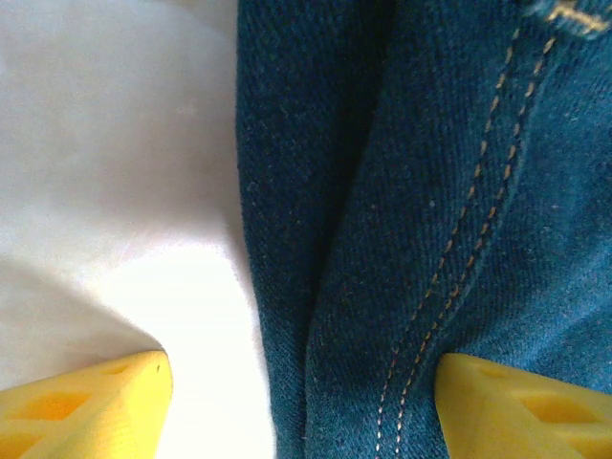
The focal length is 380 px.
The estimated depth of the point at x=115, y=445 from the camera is 6.8 cm.
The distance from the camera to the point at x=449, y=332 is 8.2 cm.
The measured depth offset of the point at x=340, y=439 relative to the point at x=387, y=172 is 2.5 cm.
